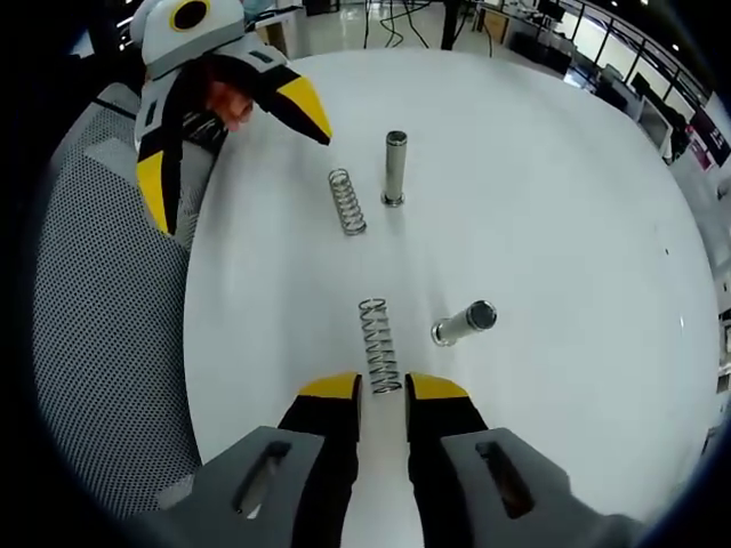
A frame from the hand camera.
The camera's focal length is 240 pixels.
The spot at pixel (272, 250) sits 157 millimeters from the camera.
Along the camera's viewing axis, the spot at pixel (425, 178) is 177 millimeters out.
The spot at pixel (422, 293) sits 142 millimeters from the camera.
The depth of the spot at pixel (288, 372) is 126 millimeters.
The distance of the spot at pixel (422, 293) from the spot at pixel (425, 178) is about 93 millimeters.
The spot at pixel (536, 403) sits 112 millimeters from the camera.
